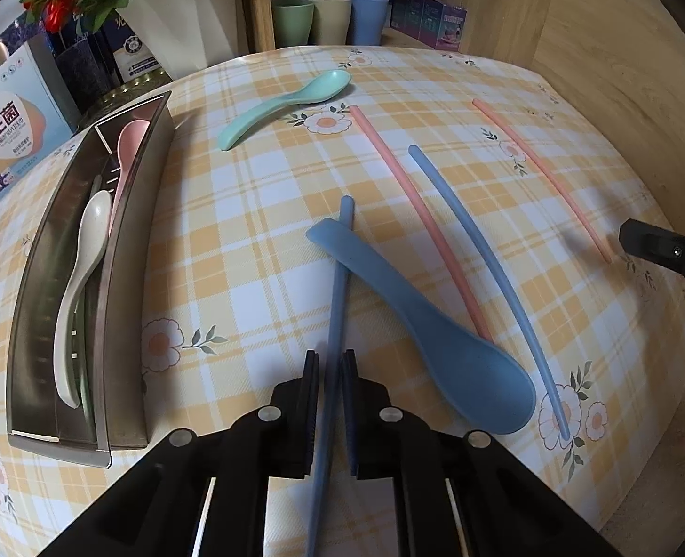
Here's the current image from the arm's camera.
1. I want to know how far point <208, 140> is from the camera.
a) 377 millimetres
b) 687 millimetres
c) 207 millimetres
c
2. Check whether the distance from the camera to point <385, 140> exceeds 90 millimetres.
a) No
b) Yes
b
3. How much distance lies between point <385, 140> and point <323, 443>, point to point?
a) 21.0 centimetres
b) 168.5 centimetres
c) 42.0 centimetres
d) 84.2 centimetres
a
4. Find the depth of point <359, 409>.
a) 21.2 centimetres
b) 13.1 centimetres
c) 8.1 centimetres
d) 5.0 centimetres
c
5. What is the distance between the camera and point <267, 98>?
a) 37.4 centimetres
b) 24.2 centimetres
b
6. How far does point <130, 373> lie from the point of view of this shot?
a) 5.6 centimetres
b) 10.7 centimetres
b
